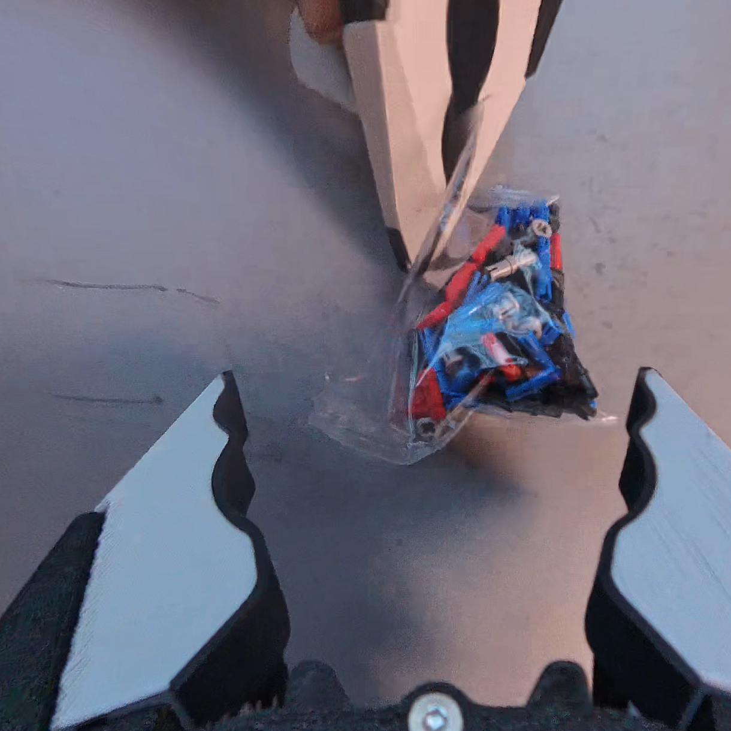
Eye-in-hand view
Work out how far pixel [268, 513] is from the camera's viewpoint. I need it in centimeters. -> about 15.3 cm
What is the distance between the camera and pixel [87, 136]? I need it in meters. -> about 0.188 m
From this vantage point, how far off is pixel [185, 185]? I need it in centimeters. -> about 18.4 cm
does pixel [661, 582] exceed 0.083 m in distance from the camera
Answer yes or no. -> no
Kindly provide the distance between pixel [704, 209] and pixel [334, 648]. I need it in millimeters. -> about 210 mm
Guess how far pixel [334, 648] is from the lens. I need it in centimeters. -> about 14.2 cm
